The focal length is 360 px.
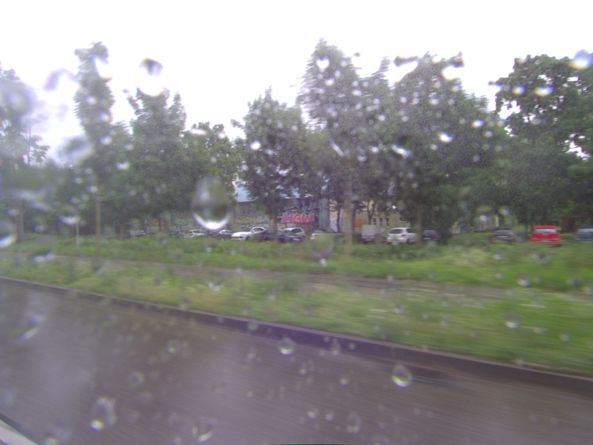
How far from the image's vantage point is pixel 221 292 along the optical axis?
7.11 m

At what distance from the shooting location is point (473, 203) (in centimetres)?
3289

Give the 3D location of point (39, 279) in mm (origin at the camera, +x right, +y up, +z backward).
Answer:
(-7356, -1582, -10743)

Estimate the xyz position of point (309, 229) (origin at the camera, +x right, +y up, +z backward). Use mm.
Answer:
(1652, -851, -45123)

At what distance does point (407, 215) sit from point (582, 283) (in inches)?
1037

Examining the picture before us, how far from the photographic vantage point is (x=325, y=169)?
12.1m

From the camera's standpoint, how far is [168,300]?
285 inches

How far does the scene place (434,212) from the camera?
3736cm

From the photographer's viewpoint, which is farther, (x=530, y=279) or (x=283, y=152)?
(x=283, y=152)

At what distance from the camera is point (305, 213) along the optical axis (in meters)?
45.7

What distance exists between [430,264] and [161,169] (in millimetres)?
12181

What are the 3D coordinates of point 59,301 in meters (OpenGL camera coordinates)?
(-5.04, -1.63, -7.96)

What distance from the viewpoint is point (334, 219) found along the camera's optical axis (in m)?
46.8

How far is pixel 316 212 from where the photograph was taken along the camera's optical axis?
147ft

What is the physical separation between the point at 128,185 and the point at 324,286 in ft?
42.8

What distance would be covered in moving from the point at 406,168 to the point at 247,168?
9.95 m

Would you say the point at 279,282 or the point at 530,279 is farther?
the point at 530,279

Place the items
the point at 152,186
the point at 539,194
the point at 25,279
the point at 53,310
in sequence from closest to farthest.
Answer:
the point at 53,310, the point at 25,279, the point at 152,186, the point at 539,194

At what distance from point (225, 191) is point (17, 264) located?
1269 inches

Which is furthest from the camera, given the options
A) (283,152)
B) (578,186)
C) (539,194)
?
(578,186)

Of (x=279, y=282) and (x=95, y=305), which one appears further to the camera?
(x=95, y=305)

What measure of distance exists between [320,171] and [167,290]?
6.63 meters

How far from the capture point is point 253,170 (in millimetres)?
22860
